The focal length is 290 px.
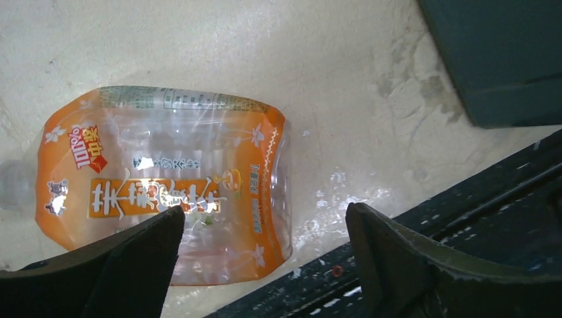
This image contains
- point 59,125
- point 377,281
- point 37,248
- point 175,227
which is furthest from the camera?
point 37,248

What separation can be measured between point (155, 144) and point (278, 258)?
0.325ft

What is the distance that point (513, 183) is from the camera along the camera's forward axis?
265 mm

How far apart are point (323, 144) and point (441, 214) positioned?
0.409ft

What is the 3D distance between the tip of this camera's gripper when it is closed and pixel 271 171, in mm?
24

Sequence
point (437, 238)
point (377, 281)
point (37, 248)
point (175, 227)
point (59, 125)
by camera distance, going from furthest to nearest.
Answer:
point (437, 238) > point (37, 248) > point (59, 125) > point (175, 227) > point (377, 281)

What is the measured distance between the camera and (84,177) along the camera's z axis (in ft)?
0.50

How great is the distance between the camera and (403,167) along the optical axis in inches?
9.71

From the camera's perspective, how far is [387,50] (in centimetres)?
24.5

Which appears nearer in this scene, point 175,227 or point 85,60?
point 175,227

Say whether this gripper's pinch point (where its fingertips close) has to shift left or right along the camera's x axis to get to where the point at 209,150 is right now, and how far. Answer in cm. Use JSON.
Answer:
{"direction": "left", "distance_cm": 3.6}

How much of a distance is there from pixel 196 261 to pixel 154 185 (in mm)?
51

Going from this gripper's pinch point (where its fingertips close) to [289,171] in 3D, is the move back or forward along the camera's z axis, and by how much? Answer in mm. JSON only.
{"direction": "forward", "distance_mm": 81}

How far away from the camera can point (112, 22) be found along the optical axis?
20.7 cm

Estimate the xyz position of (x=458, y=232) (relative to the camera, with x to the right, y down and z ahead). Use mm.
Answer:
(155, 64, 254)

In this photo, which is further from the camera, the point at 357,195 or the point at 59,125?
the point at 357,195

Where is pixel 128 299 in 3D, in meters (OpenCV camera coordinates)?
(-0.050, 0.044, 0.091)

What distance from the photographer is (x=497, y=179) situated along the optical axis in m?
0.26

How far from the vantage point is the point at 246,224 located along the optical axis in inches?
6.49

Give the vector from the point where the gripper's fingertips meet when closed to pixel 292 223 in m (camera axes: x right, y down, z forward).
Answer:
(0.014, 0.026, 0.081)

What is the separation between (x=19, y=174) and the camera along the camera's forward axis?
7.72 inches

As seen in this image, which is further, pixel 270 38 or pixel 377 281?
pixel 270 38

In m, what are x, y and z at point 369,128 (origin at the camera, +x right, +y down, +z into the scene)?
(0.072, -0.027, 0.241)

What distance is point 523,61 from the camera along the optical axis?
0.18 m

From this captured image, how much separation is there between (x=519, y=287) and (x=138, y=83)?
0.764 feet

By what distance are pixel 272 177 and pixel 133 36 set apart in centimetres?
15.2

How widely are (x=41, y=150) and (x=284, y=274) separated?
0.18 metres
